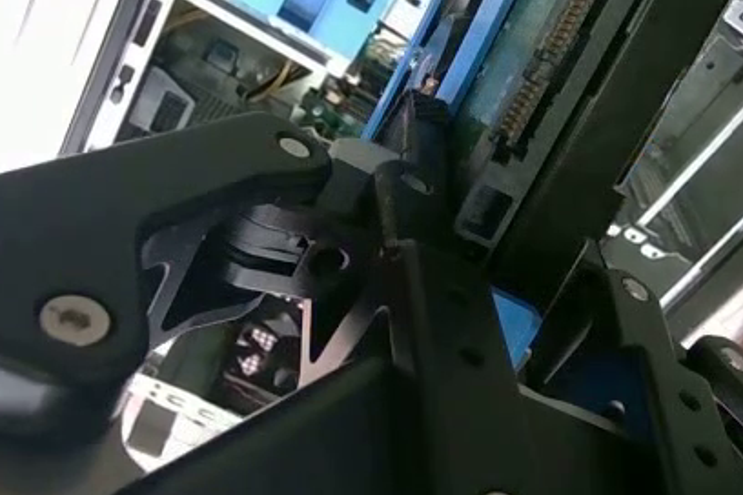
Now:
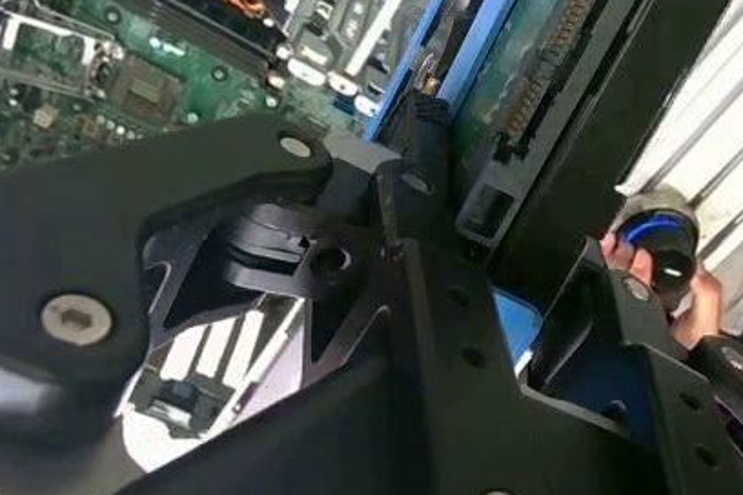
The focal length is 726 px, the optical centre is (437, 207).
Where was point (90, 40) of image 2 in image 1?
hidden
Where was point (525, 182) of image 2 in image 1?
moved
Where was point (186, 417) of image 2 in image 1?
hidden
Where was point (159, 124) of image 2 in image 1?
hidden
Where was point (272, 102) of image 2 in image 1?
hidden
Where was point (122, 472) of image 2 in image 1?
on the gripper
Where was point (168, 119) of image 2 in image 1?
hidden
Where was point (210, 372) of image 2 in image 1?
hidden
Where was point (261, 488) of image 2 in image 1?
on the gripper
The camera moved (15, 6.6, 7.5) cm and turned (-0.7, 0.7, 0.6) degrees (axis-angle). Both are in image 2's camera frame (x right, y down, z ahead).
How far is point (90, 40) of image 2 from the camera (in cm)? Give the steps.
Match in image 1: hidden, so can't triangulate
Estimated depth ≈ 46.5 cm
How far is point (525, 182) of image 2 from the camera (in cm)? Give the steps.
Match in image 1: it moved, so can't triangulate
Estimated depth ≈ 12.2 cm
